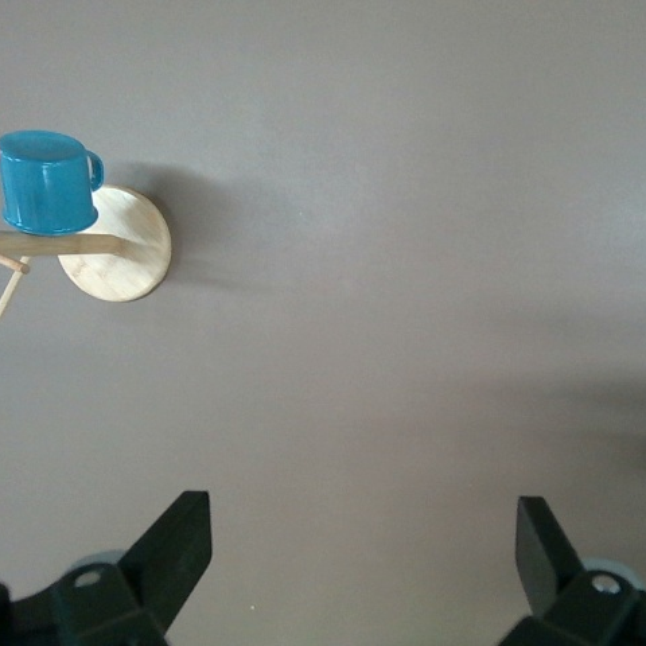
### 10 cm wide hole, the blue cup pass or not
yes

### Range to the blue cup? I need it in centimetres.
42.8 cm

